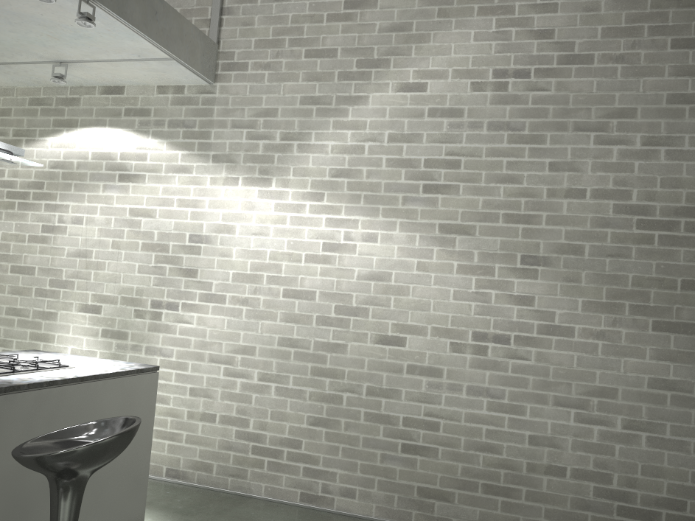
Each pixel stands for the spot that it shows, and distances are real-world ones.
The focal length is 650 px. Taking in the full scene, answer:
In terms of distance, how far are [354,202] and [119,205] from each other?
192 centimetres

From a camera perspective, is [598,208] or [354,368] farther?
[354,368]

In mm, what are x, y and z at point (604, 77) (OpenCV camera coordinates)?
(1635, -1166, 4171)

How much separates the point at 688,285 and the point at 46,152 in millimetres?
4873

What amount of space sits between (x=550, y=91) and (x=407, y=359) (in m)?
1.99

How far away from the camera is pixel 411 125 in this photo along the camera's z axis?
4.51m

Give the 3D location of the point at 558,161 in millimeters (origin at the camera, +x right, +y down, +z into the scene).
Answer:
(1355, -639, 4210)

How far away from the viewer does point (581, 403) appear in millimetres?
4053

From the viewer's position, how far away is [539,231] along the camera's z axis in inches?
166

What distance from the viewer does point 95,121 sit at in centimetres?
527

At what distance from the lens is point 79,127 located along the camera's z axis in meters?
5.31

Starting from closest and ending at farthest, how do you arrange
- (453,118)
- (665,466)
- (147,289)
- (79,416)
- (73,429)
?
(73,429)
(79,416)
(665,466)
(453,118)
(147,289)

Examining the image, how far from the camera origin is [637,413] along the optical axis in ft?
13.0

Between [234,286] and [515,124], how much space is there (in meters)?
2.27

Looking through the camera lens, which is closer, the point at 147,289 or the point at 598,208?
the point at 598,208

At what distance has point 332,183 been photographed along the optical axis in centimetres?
465

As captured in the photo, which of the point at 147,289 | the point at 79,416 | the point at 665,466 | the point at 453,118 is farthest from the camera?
the point at 147,289

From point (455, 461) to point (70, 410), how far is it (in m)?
2.40

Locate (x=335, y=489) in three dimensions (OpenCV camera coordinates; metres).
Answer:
(-0.08, 1.57, 4.46)

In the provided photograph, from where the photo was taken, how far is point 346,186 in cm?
461

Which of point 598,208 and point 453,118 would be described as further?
point 453,118

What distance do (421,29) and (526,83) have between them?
0.83 meters

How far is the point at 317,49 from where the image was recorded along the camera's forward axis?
4760mm
